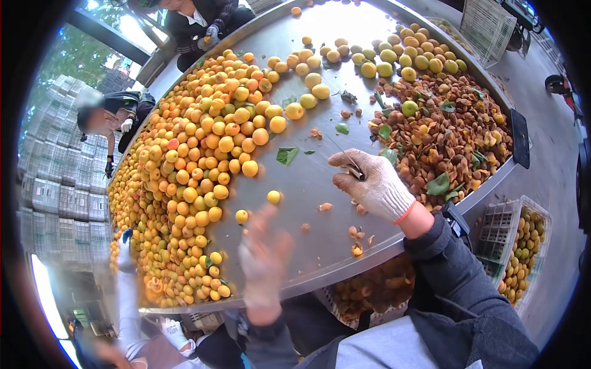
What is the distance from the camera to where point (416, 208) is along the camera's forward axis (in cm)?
22.8

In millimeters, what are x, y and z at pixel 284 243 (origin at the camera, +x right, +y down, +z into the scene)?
(-27, 81, 258)

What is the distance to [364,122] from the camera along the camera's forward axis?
43.8cm

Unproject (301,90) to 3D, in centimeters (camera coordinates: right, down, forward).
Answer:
(-0.8, -28.3, 51.2)

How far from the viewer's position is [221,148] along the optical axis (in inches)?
19.24

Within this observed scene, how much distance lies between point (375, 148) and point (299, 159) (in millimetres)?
189

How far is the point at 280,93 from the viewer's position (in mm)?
530

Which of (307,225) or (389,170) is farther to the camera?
(307,225)

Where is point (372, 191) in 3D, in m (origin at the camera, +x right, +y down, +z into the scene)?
(0.091, 0.006, 0.243)

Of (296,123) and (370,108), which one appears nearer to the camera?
(370,108)

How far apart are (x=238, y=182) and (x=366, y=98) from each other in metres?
0.42

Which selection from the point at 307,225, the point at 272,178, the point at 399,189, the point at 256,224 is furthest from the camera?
the point at 272,178

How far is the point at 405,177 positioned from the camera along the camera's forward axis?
0.37 m

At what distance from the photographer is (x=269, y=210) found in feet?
0.96

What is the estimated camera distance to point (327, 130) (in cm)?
45.8

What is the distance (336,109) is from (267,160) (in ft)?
0.75

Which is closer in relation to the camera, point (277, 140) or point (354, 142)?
point (354, 142)

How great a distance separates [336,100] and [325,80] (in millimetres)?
86

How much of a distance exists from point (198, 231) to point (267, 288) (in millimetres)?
379

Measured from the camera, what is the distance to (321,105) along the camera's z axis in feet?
1.60

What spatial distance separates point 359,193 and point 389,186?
1.74 inches

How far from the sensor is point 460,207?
26.9cm

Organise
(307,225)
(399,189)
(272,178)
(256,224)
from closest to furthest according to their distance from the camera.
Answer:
1. (399,189)
2. (256,224)
3. (307,225)
4. (272,178)
